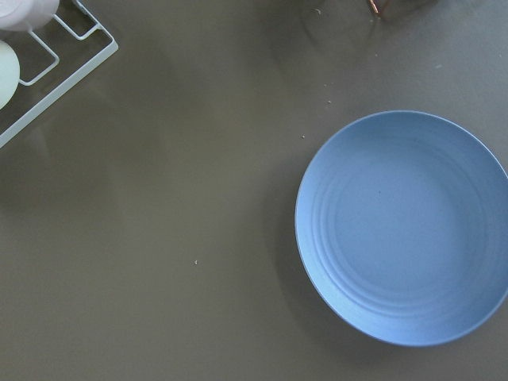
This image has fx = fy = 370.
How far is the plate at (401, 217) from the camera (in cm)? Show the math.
Physical span: about 22.8 cm
Edges: (401, 111), (401, 344)
Span in pixels = 344 - 111 = 233 px
Depth = focal length * physical span / span in pixels = 370 * 22.8 / 233 = 36.2 cm
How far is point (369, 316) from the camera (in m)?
0.361
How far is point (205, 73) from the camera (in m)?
0.401
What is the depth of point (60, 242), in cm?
37.0
